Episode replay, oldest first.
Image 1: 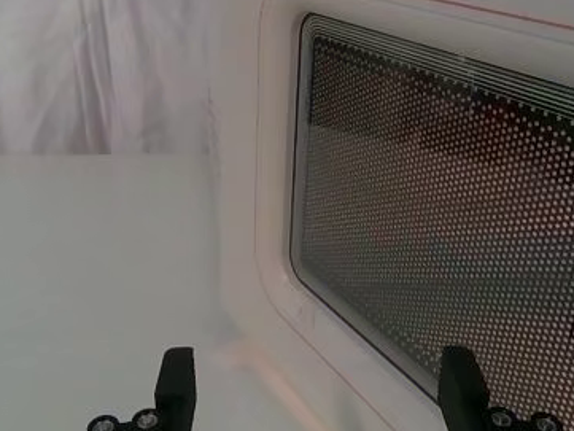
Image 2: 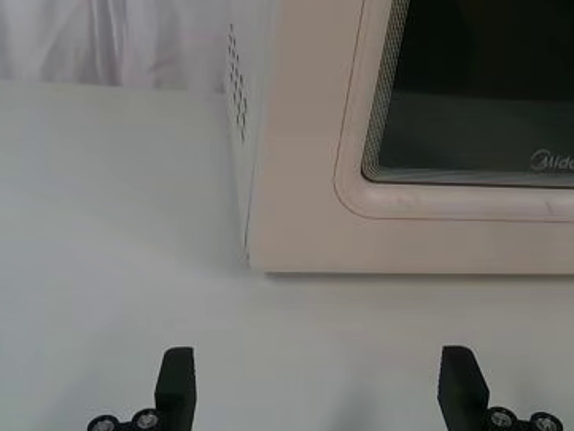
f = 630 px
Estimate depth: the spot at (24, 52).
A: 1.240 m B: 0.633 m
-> B: 0.633 m
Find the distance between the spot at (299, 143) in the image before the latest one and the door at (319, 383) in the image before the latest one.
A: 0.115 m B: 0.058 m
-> A: 0.115 m
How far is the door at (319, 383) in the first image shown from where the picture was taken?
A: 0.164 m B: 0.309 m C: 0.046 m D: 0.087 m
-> B: 0.309 m
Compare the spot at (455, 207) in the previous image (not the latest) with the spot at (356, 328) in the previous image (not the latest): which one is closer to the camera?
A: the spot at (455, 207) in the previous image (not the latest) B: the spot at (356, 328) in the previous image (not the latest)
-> A: the spot at (455, 207) in the previous image (not the latest)
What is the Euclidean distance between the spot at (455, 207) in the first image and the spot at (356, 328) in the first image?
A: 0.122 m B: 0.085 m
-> B: 0.085 m
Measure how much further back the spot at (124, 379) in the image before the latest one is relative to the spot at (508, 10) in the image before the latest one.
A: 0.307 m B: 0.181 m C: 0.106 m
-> B: 0.181 m
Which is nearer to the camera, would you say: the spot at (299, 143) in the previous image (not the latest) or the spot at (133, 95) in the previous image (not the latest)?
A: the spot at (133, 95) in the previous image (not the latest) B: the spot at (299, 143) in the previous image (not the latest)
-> B: the spot at (299, 143) in the previous image (not the latest)
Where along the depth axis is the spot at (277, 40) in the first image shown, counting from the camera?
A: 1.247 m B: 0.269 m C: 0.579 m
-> B: 0.269 m
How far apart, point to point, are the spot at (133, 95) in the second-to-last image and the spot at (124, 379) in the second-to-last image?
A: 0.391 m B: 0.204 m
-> A: 0.391 m
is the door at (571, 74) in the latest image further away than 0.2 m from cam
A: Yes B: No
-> A: Yes
